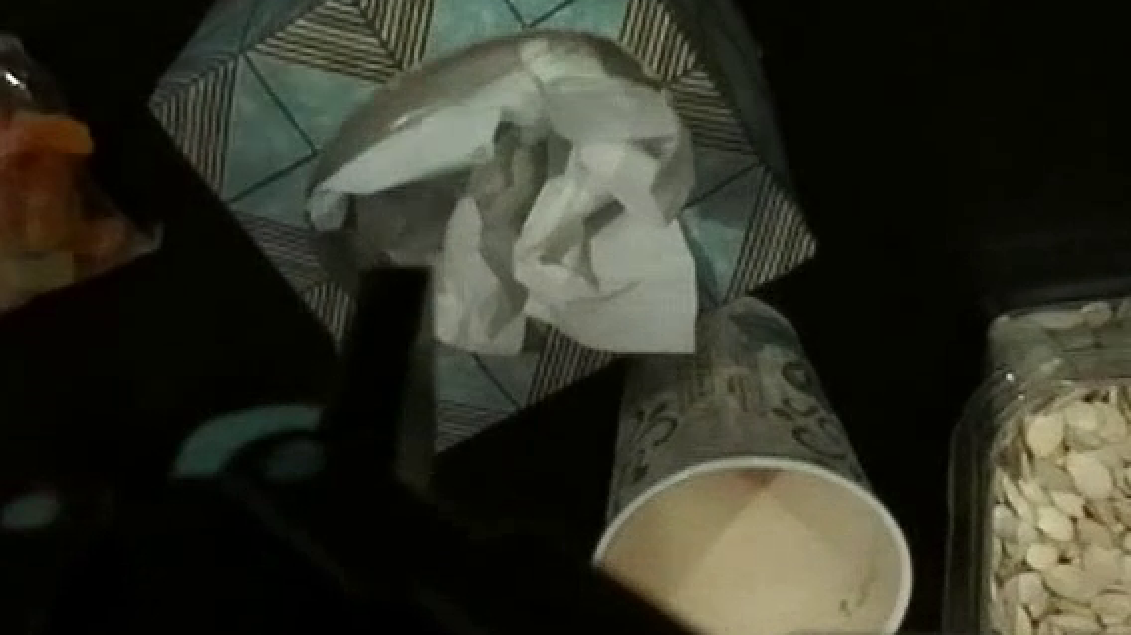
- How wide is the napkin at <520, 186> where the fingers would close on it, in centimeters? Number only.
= 8.2
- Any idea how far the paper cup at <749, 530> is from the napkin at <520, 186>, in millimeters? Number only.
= 215
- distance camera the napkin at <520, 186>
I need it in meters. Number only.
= 0.308
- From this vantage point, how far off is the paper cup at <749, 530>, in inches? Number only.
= 18.8
